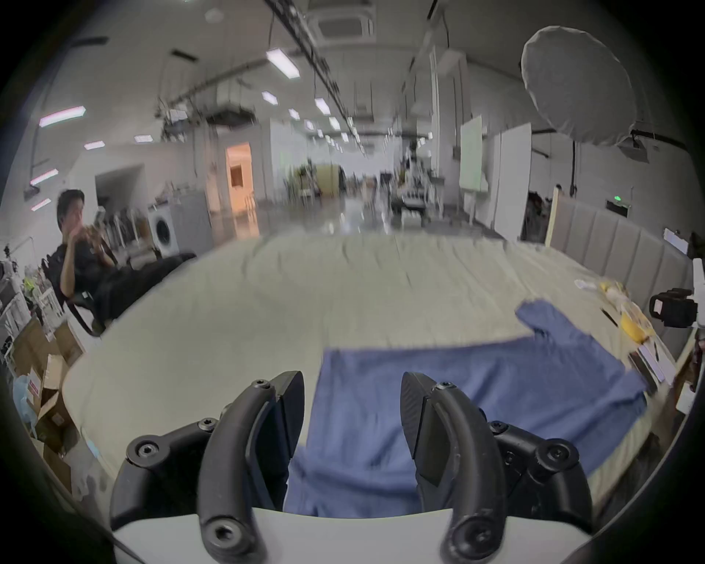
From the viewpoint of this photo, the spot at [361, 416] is 0.24 m away.
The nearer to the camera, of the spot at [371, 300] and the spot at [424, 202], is the spot at [371, 300].
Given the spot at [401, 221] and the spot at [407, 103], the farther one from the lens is the spot at [407, 103].
